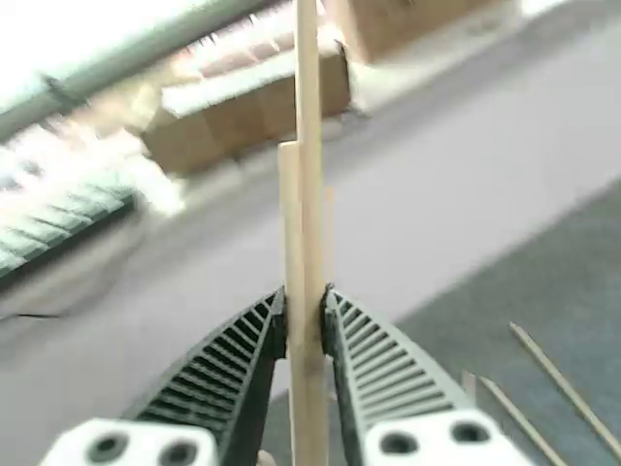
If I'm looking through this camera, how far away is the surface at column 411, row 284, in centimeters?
57.7 centimeters, roughly.
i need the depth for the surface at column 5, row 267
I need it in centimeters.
The depth is 37.1 centimeters.
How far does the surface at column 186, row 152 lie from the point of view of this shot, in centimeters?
That's 39.1 centimeters.
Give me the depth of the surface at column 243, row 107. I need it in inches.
15.0 inches, roughly.
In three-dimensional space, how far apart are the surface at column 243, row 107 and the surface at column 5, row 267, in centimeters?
roughly 24.3 centimeters
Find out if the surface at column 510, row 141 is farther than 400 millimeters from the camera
Yes
